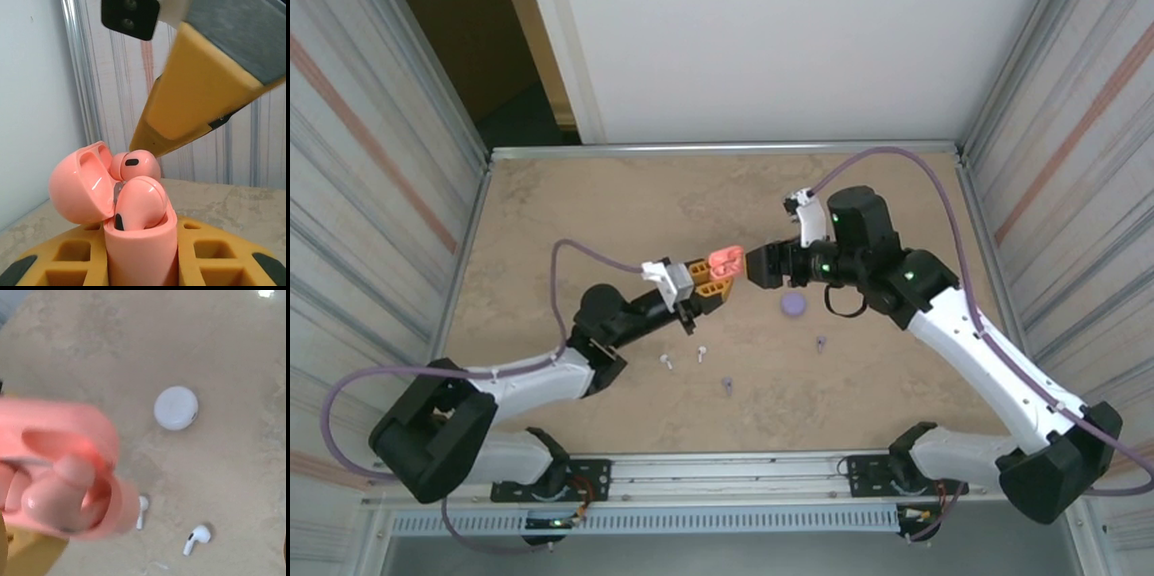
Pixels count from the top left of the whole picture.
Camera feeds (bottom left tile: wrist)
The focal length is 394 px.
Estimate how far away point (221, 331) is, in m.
0.457
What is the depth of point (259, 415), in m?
0.391
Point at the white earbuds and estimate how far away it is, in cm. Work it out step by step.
Position in the image: (197, 536)
Opposite edges: (183, 553), (208, 528)
Size in the image = √((208 - 183)² + (553 - 528)²) = 35 px
Actual size ≈ 3.4 cm
Depth = focal length × actual size / size in the image = 394 × 3.4 / 35 = 38.3 cm
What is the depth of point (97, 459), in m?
0.107
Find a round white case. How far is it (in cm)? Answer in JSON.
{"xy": [175, 409], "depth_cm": 41.9}
